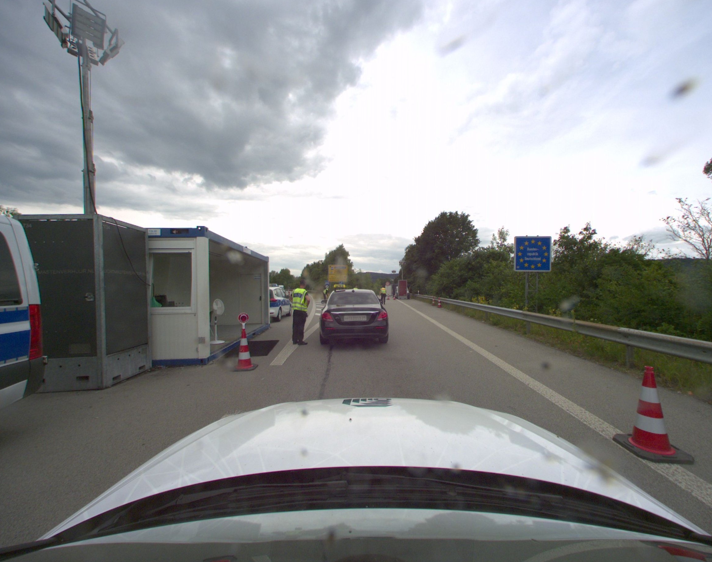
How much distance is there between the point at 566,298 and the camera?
11.7 meters

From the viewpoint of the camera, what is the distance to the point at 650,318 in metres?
7.52

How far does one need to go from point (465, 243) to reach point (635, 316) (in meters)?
33.0

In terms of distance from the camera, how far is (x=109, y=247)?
498cm

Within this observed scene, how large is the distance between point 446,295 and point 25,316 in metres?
24.0

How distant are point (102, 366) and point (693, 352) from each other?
29.2 ft

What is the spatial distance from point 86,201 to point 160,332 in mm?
2596

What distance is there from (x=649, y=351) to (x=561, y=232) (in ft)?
32.2

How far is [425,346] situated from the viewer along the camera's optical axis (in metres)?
7.45

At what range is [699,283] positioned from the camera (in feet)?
23.8

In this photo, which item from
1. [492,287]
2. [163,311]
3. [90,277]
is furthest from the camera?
[492,287]

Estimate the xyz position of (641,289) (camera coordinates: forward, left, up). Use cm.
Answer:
(790, -775, -23)

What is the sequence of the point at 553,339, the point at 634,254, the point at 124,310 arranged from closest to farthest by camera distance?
the point at 124,310
the point at 553,339
the point at 634,254

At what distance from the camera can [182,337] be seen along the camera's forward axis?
6155 mm

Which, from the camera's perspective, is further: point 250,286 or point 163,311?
point 250,286

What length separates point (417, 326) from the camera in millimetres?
11485

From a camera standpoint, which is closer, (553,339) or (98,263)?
(98,263)

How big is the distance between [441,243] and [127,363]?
127 feet

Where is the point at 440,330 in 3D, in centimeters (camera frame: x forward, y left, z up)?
(1036, -297, -171)

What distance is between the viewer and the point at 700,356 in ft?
13.4

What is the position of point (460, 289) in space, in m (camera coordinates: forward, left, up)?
(22.96, -8.13, -0.65)

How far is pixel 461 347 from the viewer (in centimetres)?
724

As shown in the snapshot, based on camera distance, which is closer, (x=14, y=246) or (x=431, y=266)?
(x=14, y=246)
